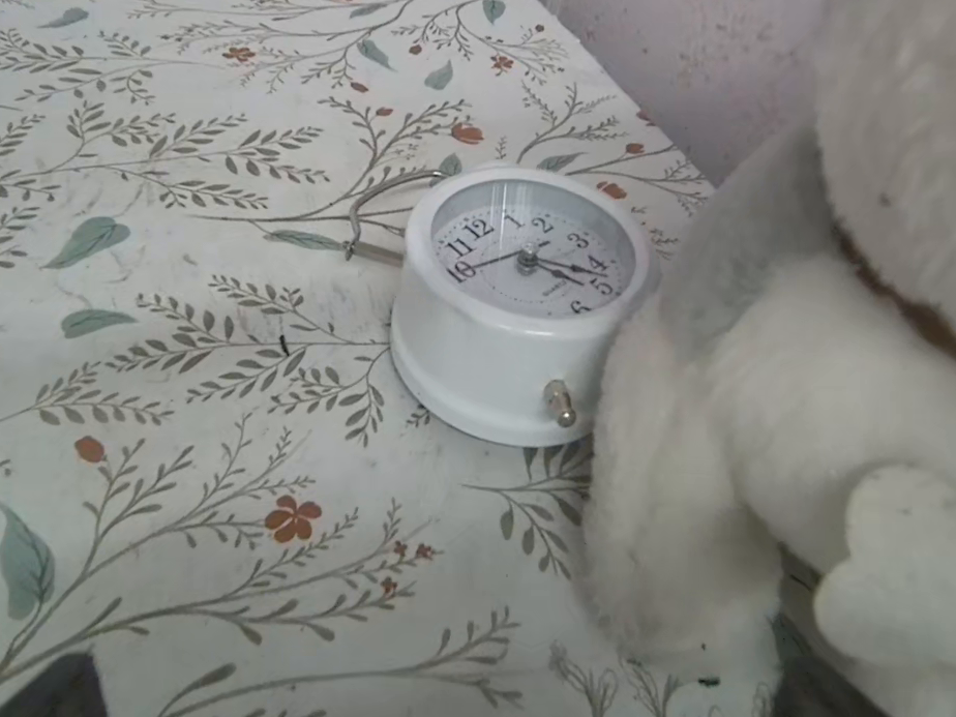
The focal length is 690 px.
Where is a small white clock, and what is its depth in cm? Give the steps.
Pixel: (513, 308)
Opposite edges: (452, 426), (565, 177)
Span in the image = √((565 − 452)² + (426 − 177)²) = 273 px
True span ≈ 9.1 cm
Depth = focal length × true span ÷ span in the image = 690 × 9.1 ÷ 273 = 23.0 cm
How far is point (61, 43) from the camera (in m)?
0.354
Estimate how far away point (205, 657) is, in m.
0.175
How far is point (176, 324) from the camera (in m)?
0.244
